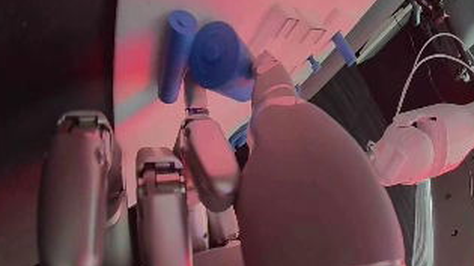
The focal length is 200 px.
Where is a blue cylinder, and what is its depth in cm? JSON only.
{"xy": [179, 23], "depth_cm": 8.8}
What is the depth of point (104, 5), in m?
0.068
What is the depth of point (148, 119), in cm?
15.2
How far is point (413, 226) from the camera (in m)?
1.976
